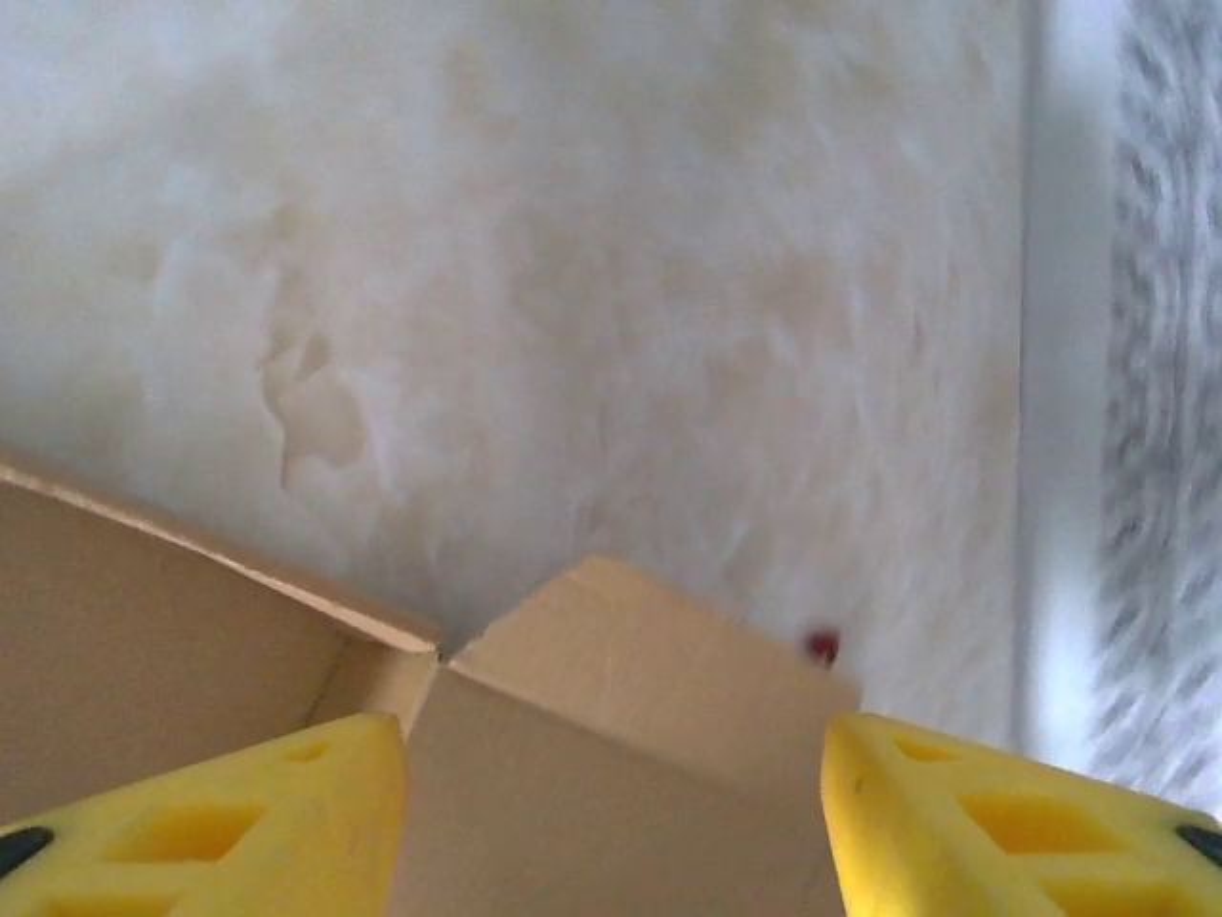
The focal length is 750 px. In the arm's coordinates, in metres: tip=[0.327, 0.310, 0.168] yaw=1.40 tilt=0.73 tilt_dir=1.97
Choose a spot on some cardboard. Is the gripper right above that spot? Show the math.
Cardboard: pixel (617, 753)
Where the gripper would land: (288, 553)
Error right in the image ≈ 0.074 m
Error up in the image ≈ -0.059 m
Image right, in the arm's axes = (cos(yaw), sin(yaw)) = (cos(1.40), sin(1.40)) = (0.170, 0.985)
Image up, in the arm's axes = (-sin(yaw), cos(yaw)) = (-0.985, 0.170)
Move = error right × image right + error up × image up = 0.074 × (0.170, 0.985) + (-0.059) × (-0.985, 0.170) = (0.071, 0.063) m
Goal = tip + move = (0.327, 0.310) + (0.071, 0.063) = (0.398, 0.373) m
Distance to move = √(0.071² + 0.063²) = 0.095 m
Lined up (within 0.02 m)? 0.095 ≥ 0.02, so no
